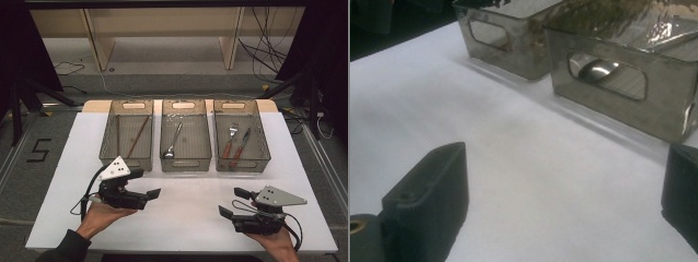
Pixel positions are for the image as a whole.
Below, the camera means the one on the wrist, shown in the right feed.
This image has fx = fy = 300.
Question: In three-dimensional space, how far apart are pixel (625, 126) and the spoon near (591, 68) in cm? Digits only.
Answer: 10.9

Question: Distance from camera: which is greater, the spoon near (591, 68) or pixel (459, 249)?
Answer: spoon near (591, 68)

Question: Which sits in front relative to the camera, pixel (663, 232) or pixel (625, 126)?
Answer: pixel (663, 232)

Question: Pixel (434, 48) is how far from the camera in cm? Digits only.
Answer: 49.7

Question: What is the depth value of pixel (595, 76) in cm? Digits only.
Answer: 34.3

